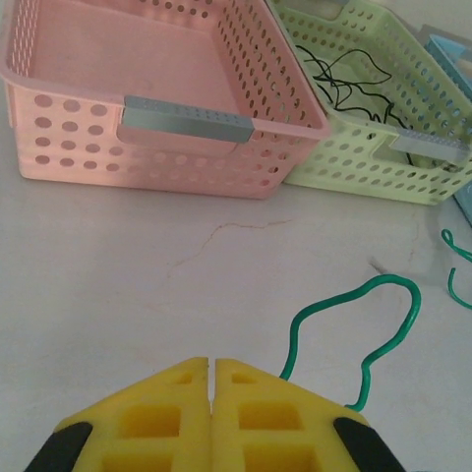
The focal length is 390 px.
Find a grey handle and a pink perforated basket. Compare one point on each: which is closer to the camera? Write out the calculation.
Grey handle: at (146, 113), depth ≈ 21.3 cm
Pink perforated basket: at (179, 95), depth ≈ 37.0 cm
Depths: 21.3 < 37.0
Closer to the camera: grey handle
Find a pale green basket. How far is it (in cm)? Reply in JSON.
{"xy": [454, 147], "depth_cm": 31.1}
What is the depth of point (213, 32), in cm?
45.3
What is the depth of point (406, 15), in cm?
52.0
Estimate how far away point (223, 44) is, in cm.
43.2
